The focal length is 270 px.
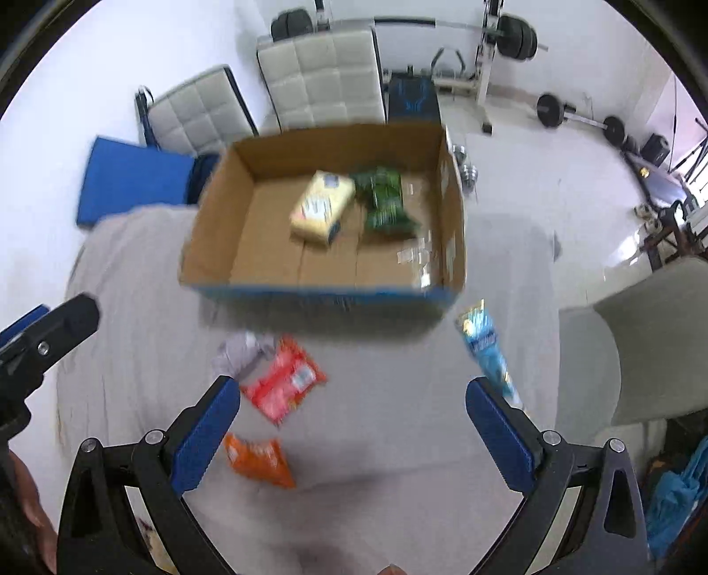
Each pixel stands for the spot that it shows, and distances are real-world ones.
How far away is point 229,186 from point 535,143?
1.866 meters

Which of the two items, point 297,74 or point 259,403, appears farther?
point 297,74

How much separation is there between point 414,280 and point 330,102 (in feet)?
2.616

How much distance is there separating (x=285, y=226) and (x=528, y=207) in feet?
4.262

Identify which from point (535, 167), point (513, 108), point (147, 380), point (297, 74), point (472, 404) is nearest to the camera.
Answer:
point (472, 404)

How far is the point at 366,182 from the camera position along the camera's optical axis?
349 mm

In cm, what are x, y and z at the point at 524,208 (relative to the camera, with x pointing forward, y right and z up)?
(113.6, 87.5, 46.3)

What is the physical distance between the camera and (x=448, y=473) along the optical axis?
0.899 ft

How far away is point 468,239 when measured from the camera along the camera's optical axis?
363 millimetres

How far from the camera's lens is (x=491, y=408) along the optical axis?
0.269 ft

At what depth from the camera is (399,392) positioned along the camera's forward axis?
31.5cm

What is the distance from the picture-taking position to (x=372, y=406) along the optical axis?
0.314m

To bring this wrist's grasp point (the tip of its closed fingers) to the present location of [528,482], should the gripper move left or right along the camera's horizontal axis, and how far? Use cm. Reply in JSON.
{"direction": "right", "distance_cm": 4.9}

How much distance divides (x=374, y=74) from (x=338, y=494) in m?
1.039

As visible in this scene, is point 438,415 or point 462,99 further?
point 462,99

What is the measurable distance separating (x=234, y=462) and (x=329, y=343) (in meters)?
0.210

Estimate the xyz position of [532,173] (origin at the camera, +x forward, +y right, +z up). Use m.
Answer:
(1.199, 1.031, 0.722)

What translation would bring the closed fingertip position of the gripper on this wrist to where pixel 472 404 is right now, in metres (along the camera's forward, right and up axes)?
(-0.032, 0.048, -0.007)

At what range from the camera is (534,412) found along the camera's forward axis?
11.03 inches

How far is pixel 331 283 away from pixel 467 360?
0.669ft

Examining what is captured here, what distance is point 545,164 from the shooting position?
3.975 feet

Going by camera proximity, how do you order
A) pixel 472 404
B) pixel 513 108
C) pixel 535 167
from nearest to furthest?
pixel 472 404 → pixel 535 167 → pixel 513 108

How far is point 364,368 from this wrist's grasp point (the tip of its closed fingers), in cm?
20.7

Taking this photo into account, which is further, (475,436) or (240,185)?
(240,185)

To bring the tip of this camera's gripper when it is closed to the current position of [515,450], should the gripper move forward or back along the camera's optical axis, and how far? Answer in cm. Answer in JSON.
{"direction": "back", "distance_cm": 6.6}

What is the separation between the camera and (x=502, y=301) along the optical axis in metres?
0.331

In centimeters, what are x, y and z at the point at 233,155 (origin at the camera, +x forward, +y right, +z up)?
(36.5, -19.4, 23.1)
